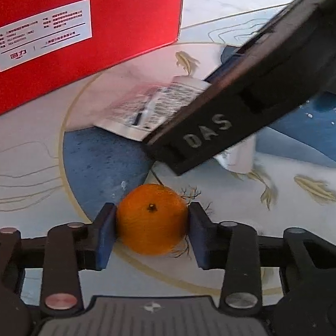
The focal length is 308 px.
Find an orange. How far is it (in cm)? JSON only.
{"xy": [150, 218], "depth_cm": 13.2}
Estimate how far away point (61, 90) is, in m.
0.26
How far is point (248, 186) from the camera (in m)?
0.19
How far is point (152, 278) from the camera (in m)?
0.15
